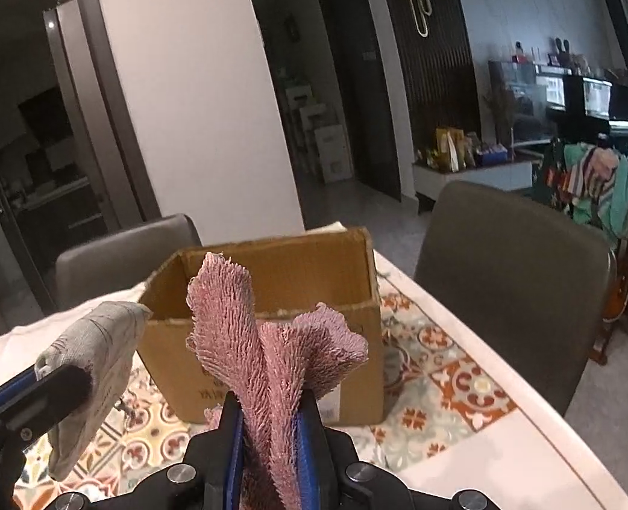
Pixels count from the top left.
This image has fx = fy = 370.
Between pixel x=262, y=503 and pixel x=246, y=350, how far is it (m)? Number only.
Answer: 0.046
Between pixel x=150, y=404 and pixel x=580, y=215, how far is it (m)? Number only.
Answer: 1.417
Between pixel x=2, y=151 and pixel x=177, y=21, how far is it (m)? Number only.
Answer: 2.978
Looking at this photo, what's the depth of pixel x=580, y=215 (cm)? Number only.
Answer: 110.0
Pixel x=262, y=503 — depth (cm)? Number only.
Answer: 8.8
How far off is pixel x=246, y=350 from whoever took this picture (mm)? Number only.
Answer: 103
